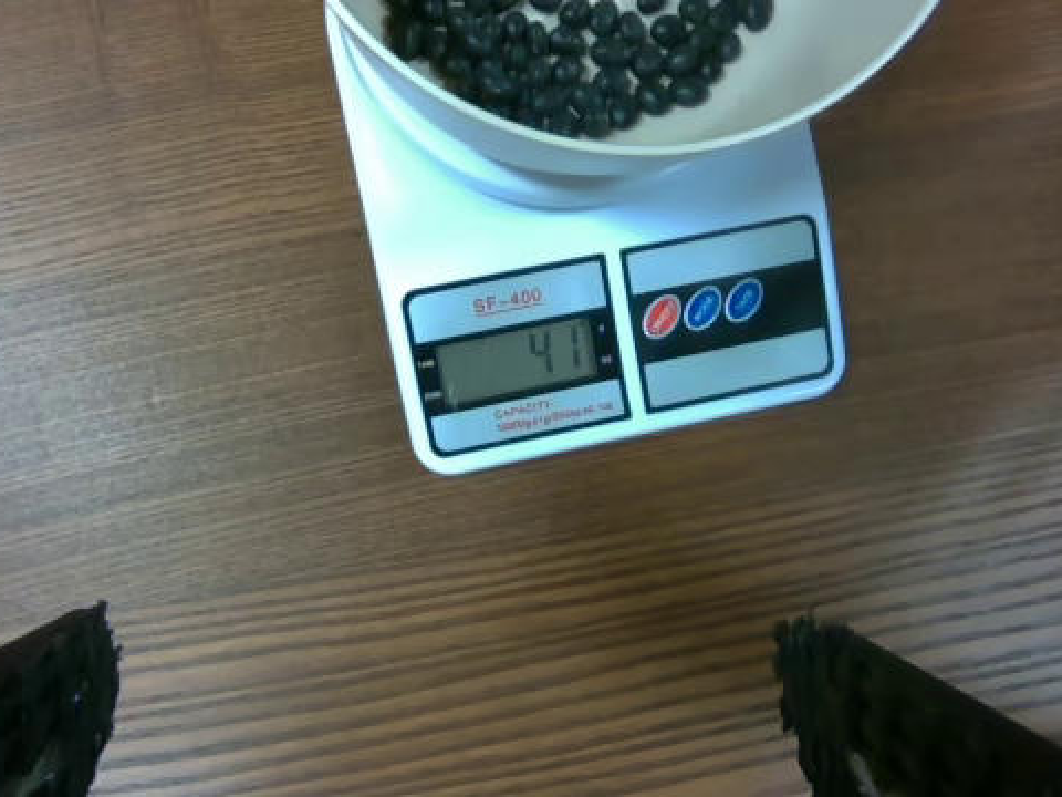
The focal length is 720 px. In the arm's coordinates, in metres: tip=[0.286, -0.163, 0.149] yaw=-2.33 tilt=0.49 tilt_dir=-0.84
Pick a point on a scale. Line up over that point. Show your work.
Scale: pixel (742, 366)
Going straight down, the gripper lands at: (443, 509)
Error right in the image ≈ 0.100 m
Error up in the image ≈ 0.051 m
Image right, in the arm's axes = (cos(yaw), sin(yaw)) = (cos(-2.33), sin(-2.33)) = (-0.688, -0.725)
Image up, in the arm's axes = (-sin(yaw), cos(yaw)) = (0.725, -0.688)
Move = error right × image right + error up × image up = 0.100 × (-0.688, -0.725) + 0.051 × (0.725, -0.688) = (-0.032, -0.108) m
Goal = tip + move = (0.286, -0.163) + (-0.032, -0.108) = (0.254, -0.271) m
Length of the move = √((-0.032)² + (-0.108)²) = 0.113 m
Lined up before the move (within 0.02 m)? 0.113 ≥ 0.02, so no
